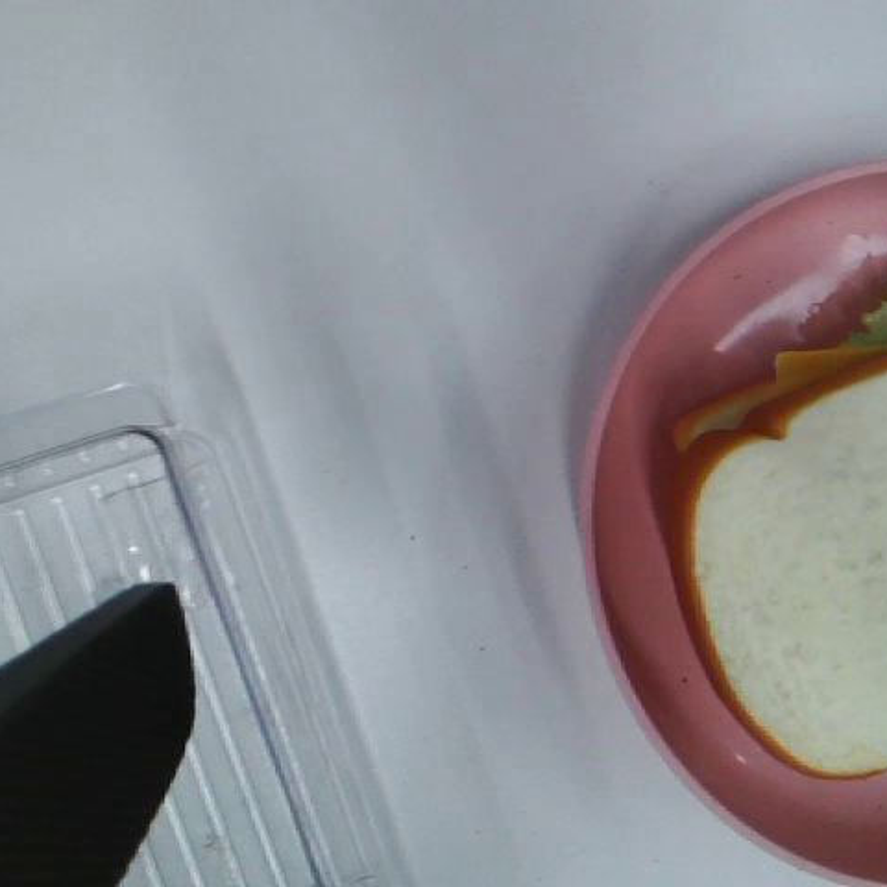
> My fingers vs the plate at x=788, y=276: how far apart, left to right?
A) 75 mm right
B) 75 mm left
A
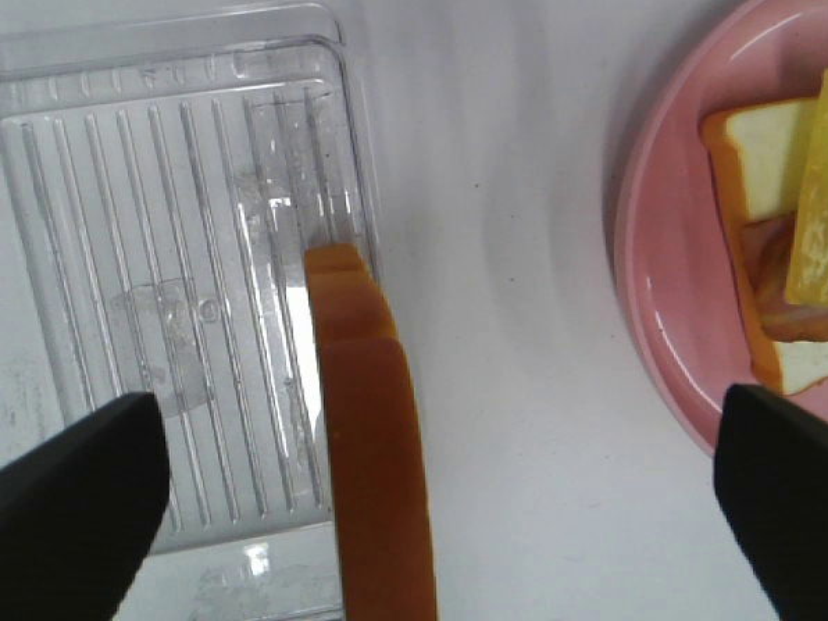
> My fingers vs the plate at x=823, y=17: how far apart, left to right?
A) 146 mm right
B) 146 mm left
A
